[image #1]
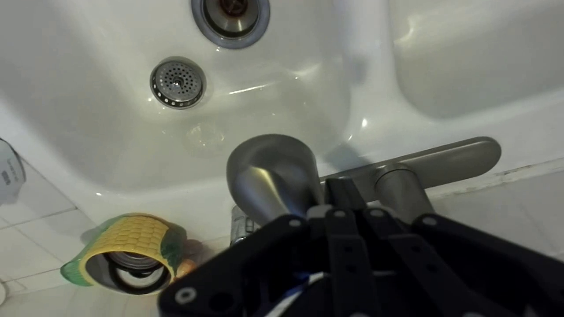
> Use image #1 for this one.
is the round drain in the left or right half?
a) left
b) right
a)
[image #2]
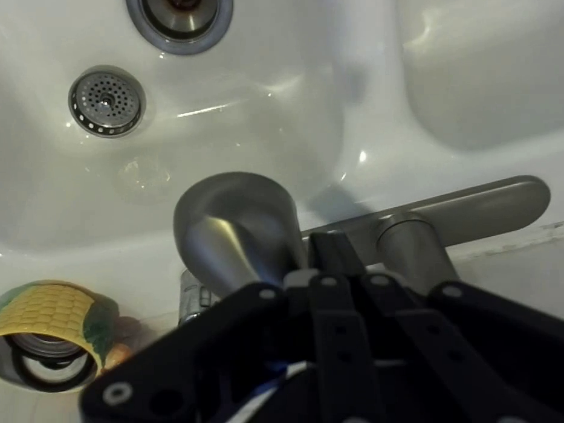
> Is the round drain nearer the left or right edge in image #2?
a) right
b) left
b)
